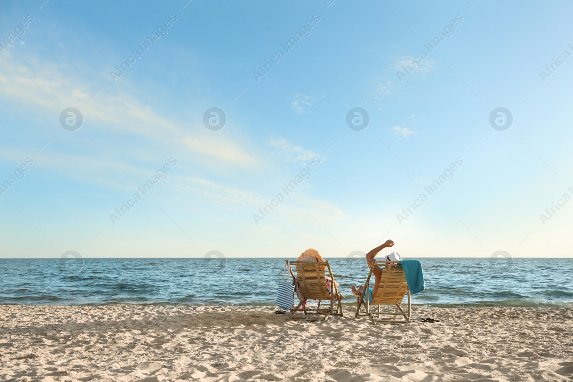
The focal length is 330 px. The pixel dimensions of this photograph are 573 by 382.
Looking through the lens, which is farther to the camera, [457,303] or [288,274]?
[457,303]

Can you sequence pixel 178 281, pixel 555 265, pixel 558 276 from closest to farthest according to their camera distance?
pixel 178 281, pixel 558 276, pixel 555 265

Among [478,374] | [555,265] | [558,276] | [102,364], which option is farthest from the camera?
[555,265]

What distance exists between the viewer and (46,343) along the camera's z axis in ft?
14.6

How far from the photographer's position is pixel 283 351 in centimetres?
401

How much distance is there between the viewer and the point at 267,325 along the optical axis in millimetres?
5727

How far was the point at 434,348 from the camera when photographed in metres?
4.05

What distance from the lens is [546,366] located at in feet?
10.1

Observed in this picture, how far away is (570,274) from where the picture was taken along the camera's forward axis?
22766 millimetres

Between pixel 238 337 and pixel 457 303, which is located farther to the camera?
pixel 457 303

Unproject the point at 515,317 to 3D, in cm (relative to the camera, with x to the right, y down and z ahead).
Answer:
(493, 271, 702)

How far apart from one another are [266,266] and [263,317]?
99.0 ft

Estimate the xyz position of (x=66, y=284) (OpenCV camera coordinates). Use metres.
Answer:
(-9.98, 4.23, 14.79)

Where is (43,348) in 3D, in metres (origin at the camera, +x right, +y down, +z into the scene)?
(-3.14, 2.03, 4.22)

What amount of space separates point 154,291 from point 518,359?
11690 mm

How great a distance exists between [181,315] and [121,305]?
3441 millimetres

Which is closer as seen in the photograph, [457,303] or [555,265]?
[457,303]

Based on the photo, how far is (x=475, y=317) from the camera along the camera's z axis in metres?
6.83

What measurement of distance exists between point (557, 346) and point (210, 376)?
426 cm

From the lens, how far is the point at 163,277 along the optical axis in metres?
19.2

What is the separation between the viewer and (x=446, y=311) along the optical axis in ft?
25.4

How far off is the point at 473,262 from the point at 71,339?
208ft

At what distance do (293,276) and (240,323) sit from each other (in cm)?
135
